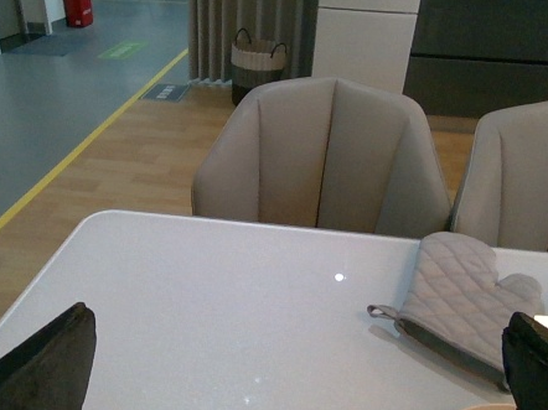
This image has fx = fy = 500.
Let me know the depth of the spot at pixel (x=200, y=373). 52.9 cm
What's the depth of the spot at pixel (x=325, y=128) in this frame? 91.6 cm
What is the distance between the camera and the spot at pixel (x=171, y=338)? 57.3 cm
So how far is the spot at pixel (x=200, y=373) from the spot at pixel (x=233, y=266)? 20.4 cm
distance from camera to the spot at pixel (x=233, y=266)? 70.9 cm
Estimate how far from the lens the spot at pixel (x=264, y=270) is. 70.2 cm
Tell me how far into the scene the spot at pixel (x=539, y=269) sits, measured from the camera. 73.3 cm
How far from the camera would you say the spot at pixel (x=463, y=264) is? 67.9 cm
